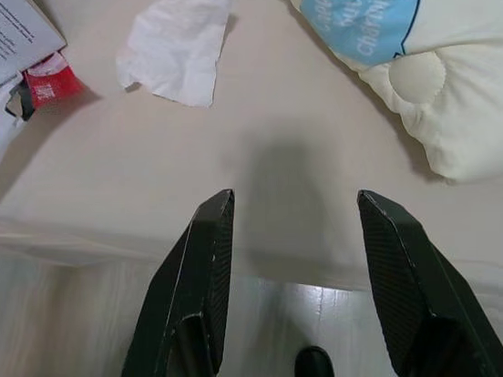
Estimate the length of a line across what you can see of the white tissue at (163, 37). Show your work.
Actual size: about 7.6 cm
Edge pixels: (131, 31), (220, 48)
Apparent size = sqrt((220 - 131)^2 + (48 - 31)^2) = 91 px
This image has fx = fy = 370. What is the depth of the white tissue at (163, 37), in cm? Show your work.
Distance = focal length * actual size / apparent size = 370 * 7.6 / 91 = 30.9 cm
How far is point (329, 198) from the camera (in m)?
0.278
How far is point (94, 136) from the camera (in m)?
0.303
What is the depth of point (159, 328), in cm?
6.5
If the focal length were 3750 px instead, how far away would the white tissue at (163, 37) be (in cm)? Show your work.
Distance = focal length * actual size / apparent size = 3750 * 7.6 / 91 = 313.2 cm
